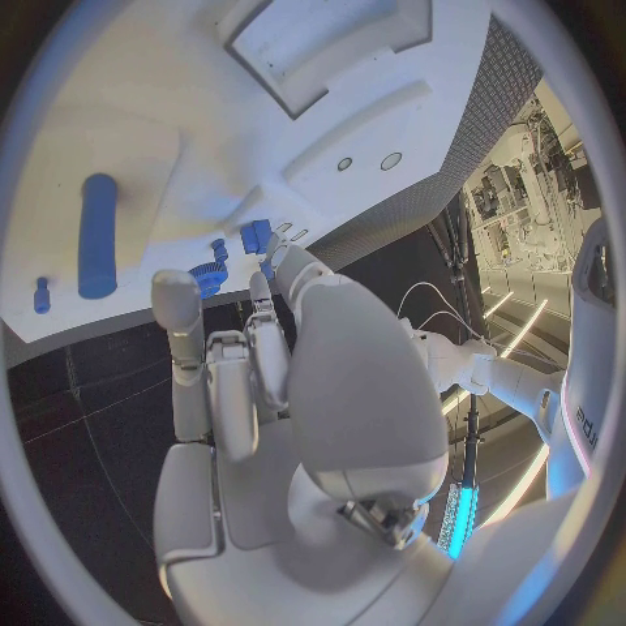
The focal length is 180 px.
Prompt: Give me the depth of point [338, 251]. Answer in mm.
Response: 416 millimetres

Prompt: Give me the depth of point [252, 121]. Answer in mm.
Response: 67 millimetres

Prompt: Give me the depth of point [378, 191]. Answer in mm.
Response: 181 millimetres

